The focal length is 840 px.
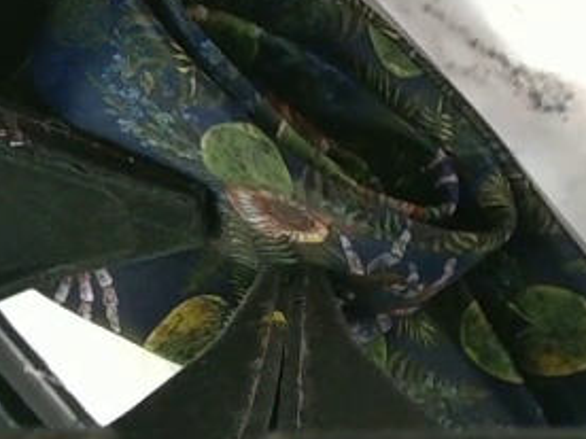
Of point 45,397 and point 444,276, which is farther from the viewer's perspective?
point 45,397

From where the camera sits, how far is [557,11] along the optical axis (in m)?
0.136

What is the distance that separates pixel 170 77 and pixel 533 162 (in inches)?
2.72

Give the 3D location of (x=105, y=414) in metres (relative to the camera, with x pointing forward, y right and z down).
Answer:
(0.251, -0.055, 0.057)

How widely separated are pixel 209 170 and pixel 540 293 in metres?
0.066

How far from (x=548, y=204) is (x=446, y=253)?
1.20 inches

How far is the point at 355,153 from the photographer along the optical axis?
0.461 feet

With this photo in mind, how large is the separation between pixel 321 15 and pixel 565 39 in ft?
0.137

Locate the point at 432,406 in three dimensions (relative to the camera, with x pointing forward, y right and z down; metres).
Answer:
(0.146, 0.024, 0.032)

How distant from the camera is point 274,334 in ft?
0.374

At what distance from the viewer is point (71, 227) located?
0.432 feet

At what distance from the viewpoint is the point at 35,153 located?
0.393 ft

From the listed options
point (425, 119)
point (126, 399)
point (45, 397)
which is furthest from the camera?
point (45, 397)

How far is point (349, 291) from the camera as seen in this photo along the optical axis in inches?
5.43

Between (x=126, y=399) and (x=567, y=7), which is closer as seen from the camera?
(x=567, y=7)

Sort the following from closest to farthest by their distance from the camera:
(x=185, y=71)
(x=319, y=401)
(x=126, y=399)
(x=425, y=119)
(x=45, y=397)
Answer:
(x=319, y=401) < (x=185, y=71) < (x=425, y=119) < (x=126, y=399) < (x=45, y=397)

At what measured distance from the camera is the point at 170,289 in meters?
0.147

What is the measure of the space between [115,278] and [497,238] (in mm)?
65

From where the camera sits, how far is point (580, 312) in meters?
0.148

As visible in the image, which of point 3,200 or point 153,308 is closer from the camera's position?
point 3,200

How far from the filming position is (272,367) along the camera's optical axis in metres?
0.101

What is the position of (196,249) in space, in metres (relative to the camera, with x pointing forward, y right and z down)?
(0.143, -0.016, 0.005)
